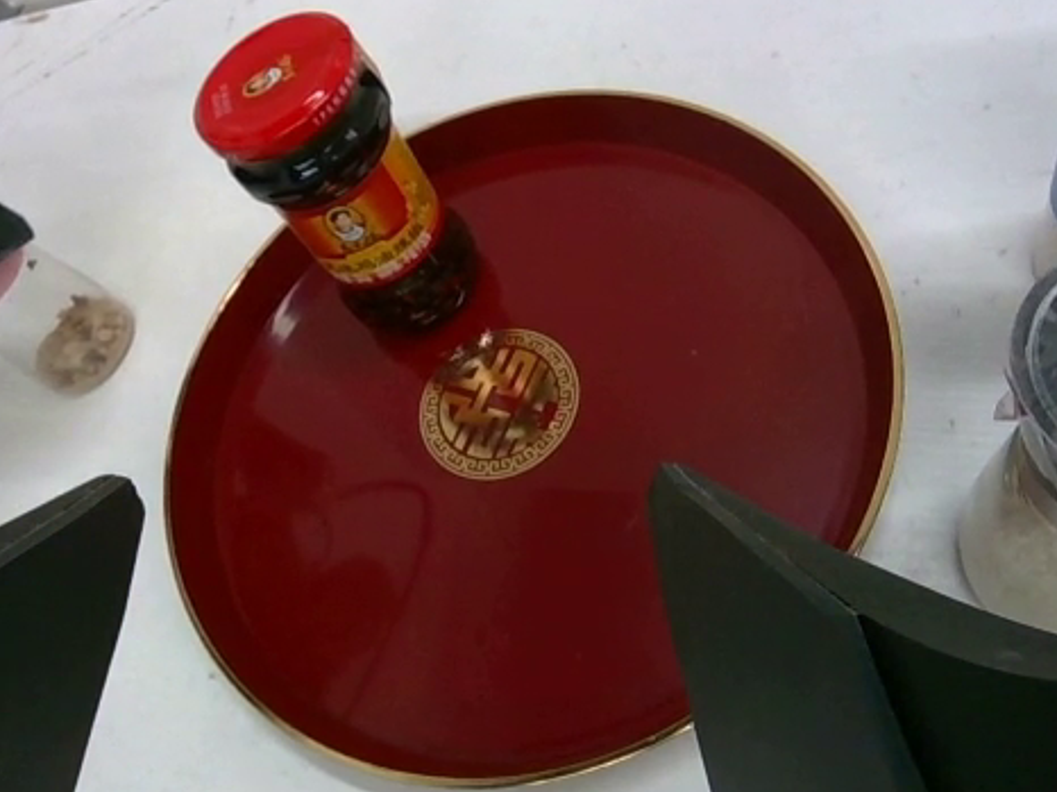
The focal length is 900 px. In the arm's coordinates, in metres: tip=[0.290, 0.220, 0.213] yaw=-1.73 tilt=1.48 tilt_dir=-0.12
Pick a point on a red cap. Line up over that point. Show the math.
Red cap: pixel (284, 82)
Where the gripper would land: (637, 722)
Error right in the picture ≈ -0.063 m
Error up in the picture ≈ 0.193 m
Picture right, in the arm's axes = (cos(yaw), sin(yaw)) = (cos(-1.73), sin(-1.73)) = (-0.159, -0.987)
Picture up, in the arm's axes = (-sin(yaw), cos(yaw)) = (0.987, -0.159)
Move = error right × picture right + error up × picture up = -0.063 × (-0.159, -0.987) + 0.193 × (0.987, -0.159) = (0.201, 0.031) m
New position = tip + move = (0.290, 0.220) + (0.201, 0.031) = (0.491, 0.251) m
Distance to move = √(0.201² + 0.031²) = 0.203 m
Lined up to begin with (within 0.02 m)? 0.203 ≥ 0.02, so no
